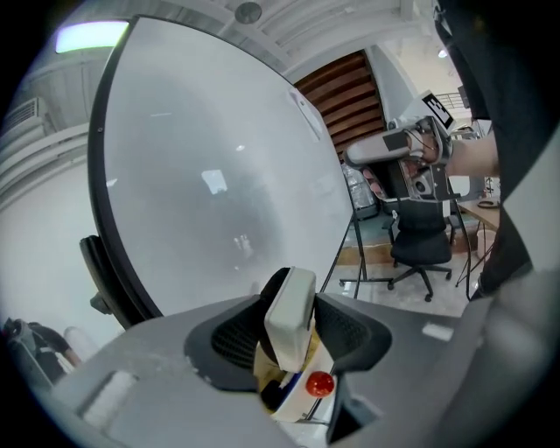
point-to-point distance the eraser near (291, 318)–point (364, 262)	140.2 cm
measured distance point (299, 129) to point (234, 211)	45.6 cm
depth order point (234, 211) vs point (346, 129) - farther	point (346, 129)
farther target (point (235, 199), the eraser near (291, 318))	point (235, 199)
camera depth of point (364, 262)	118.0 cm
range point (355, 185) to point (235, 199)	239.3 cm
